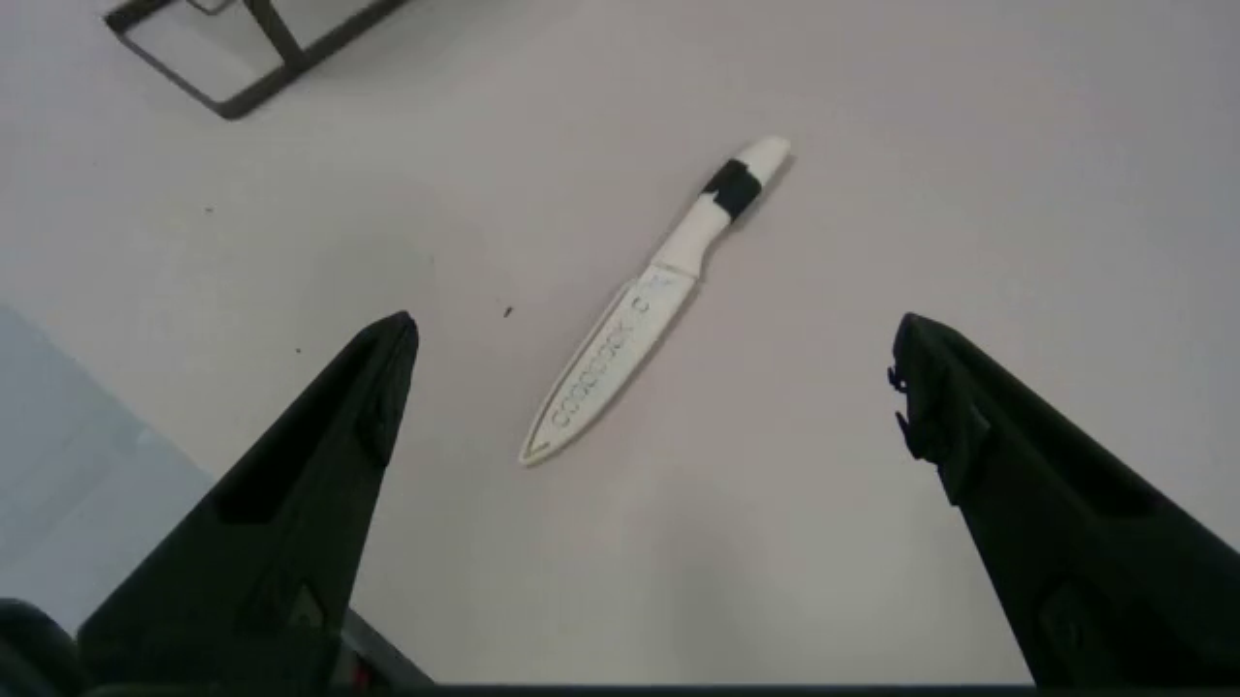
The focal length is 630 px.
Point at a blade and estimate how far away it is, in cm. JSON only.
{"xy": [617, 345], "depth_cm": 27.4}
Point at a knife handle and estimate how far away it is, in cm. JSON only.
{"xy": [733, 186], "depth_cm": 29.2}
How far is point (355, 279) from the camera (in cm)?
29.8
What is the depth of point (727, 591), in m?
0.24
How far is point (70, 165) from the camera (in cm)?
33.5
